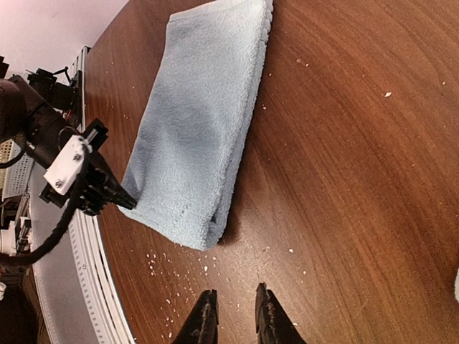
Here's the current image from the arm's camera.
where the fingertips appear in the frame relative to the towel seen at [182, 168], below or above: Below.
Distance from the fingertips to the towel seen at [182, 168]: 18 cm.
